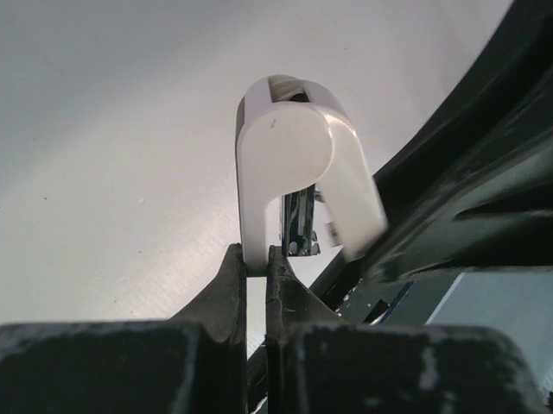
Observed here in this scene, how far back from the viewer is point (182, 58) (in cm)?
25.0

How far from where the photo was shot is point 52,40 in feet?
0.689

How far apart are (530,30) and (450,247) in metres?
0.069

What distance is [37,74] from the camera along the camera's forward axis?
0.209m

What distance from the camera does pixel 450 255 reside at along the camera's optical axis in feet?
0.431

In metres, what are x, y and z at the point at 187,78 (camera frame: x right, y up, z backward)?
(-0.061, 0.088, -0.254)

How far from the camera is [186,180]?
0.864 ft

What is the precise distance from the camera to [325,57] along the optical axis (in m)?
0.311

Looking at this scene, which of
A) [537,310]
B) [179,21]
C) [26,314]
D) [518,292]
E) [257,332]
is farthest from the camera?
[537,310]

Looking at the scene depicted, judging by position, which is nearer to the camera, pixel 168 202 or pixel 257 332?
pixel 257 332

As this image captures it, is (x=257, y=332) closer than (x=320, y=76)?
Yes

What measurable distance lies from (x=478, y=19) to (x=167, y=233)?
15.65 inches

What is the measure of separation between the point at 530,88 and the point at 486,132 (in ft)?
0.055

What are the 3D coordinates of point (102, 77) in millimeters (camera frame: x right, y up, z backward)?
(-108, 80, -226)

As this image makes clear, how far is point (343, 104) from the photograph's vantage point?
32.8cm

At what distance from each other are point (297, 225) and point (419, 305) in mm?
348

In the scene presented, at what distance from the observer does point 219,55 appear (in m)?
0.264

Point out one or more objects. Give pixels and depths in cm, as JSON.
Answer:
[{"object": "metal staple channel", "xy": [299, 222], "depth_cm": 12.2}, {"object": "small white stapler", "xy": [283, 147], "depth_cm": 9.7}]
